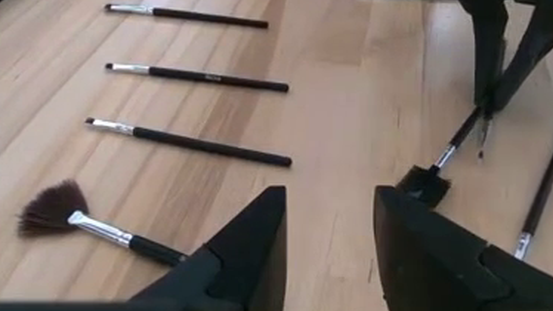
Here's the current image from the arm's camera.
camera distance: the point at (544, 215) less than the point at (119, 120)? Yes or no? yes
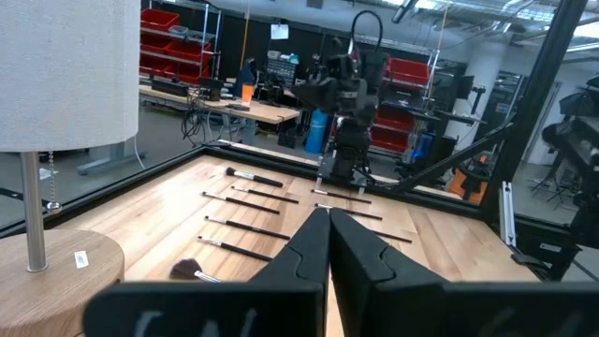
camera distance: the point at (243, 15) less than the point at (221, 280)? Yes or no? no
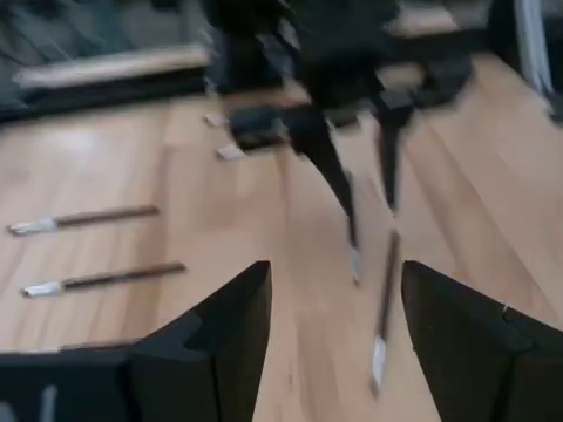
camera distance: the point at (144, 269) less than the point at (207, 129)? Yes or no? yes
